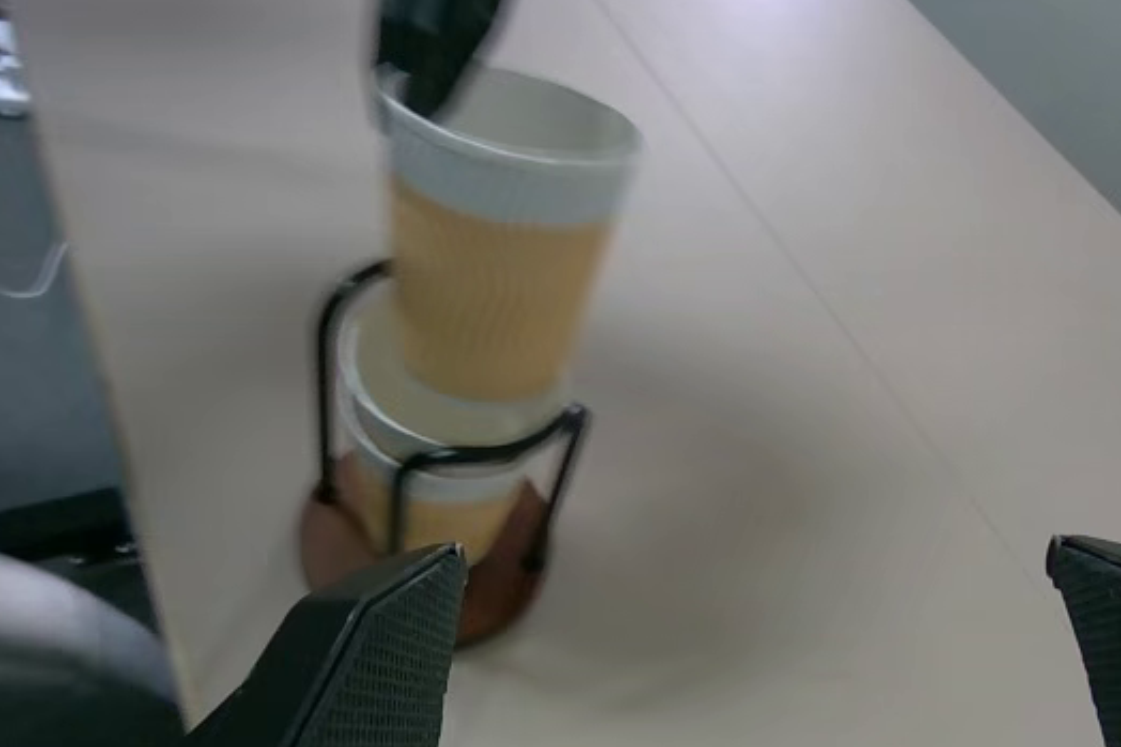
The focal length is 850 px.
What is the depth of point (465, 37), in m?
0.22
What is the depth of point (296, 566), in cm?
34.1
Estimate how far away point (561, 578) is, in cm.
37.4
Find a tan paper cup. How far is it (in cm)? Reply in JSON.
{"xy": [510, 185], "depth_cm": 20.3}
